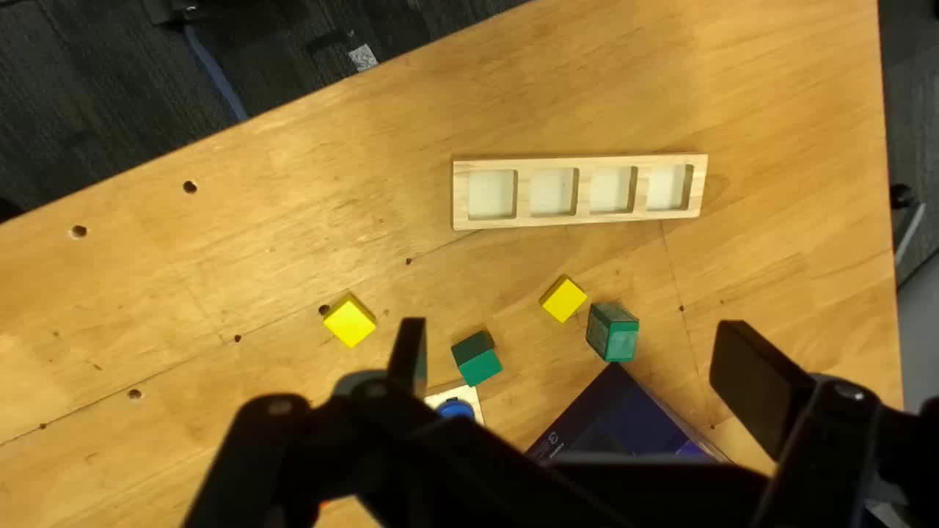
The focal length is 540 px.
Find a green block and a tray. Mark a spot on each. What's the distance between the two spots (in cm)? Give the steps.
Green block: at (613, 334), depth ~ 44.4 cm
Tray: at (461, 194), depth ~ 40.7 cm
Gap across the image ~ 16.7 cm
Depth gap = 44.4 - 40.7 = 3.7 cm
Total distance = sqrt(gap across the image**2 + depth gap**2) = sqrt(16.7**2 + 3.7**2) = 17.1 cm
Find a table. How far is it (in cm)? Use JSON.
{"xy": [770, 249], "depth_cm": 49.8}
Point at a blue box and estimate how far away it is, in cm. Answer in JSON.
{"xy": [623, 418], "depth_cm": 44.8}
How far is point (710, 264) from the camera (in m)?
0.490
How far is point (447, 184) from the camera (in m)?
0.415
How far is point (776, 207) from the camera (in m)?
0.484
